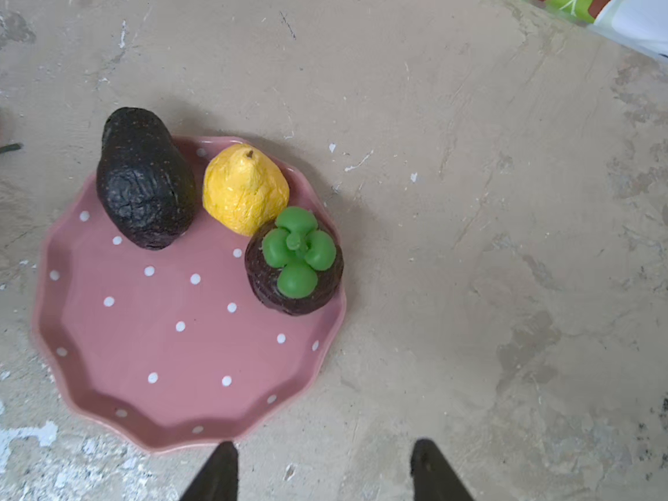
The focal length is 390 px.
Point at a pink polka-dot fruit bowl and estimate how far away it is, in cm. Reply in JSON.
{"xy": [171, 356], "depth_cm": 25.4}
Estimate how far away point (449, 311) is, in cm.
29.6
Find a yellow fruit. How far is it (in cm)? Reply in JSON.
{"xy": [244, 180], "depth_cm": 23.7}
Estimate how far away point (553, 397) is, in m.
0.288
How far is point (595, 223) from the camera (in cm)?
33.4
